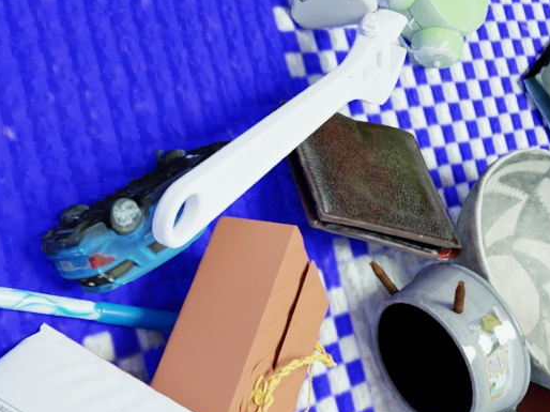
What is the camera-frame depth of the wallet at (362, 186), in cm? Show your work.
Edge pixels: (288, 156), (459, 252)
Real size across the line of sight ≈ 12.5 cm
Apparent size = √((459 - 288)² + (252 - 156)²) = 196 px
Focal length ≈ 980 px
Depth = focal length × real size / apparent size = 980 × 12.5 / 196 = 62.5 cm
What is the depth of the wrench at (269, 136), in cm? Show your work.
Edge pixels: (155, 239), (407, 19)
Real size across the line of sight ≈ 18.8 cm
Apparent size = √((407 - 155)² + (239 - 19)²) = 335 px
Depth = focal length × real size / apparent size = 980 × 18.8 / 335 = 55.0 cm
